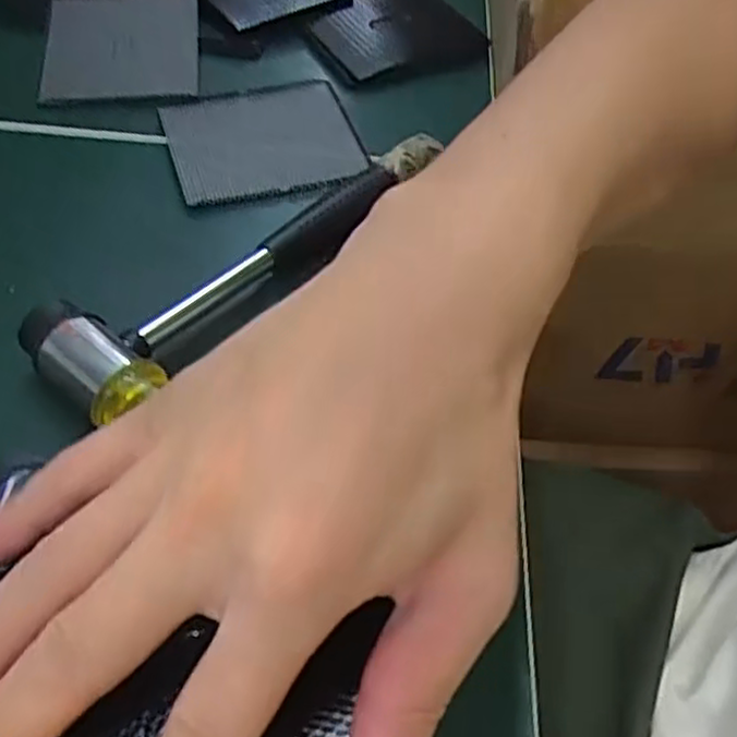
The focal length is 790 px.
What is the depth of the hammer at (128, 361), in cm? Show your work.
Opposite edges: (18, 343), (441, 149)
Real span across the view ≈ 23.3 cm
Span in pixels = √((441 - 18)² + (343 - 149)²) = 465 px
Distance = focal length · real span / span in pixels = 790 · 23.3 / 465 = 39.6 cm
